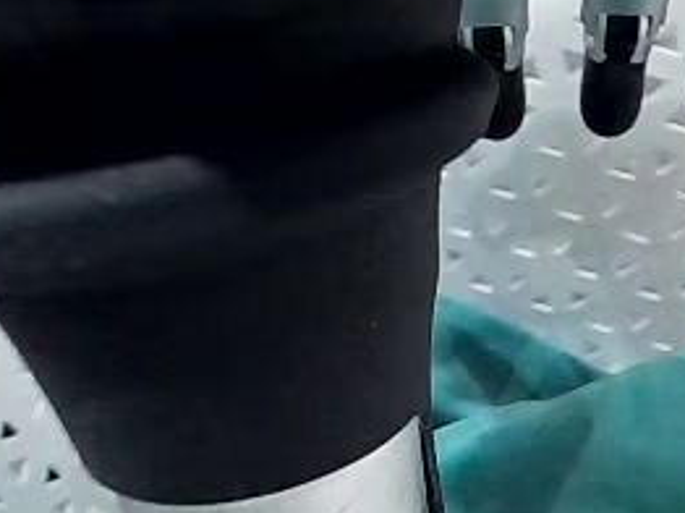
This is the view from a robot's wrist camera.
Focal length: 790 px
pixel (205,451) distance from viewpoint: 63 millimetres
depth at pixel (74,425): 68 millimetres
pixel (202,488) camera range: 63 millimetres
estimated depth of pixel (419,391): 67 millimetres
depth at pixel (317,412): 62 millimetres
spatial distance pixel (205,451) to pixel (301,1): 34 millimetres
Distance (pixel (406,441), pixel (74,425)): 27 millimetres
